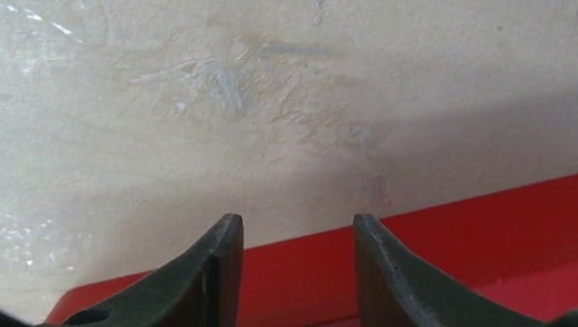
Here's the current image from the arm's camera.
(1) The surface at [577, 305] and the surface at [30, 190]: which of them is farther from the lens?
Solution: surface at [30, 190]
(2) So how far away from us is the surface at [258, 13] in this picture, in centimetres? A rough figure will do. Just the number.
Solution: 18
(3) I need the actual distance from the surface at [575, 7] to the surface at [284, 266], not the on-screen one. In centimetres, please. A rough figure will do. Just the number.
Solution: 15
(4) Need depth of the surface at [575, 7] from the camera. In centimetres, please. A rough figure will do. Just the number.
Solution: 19
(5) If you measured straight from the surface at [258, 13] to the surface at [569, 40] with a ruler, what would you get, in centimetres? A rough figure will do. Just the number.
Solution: 12
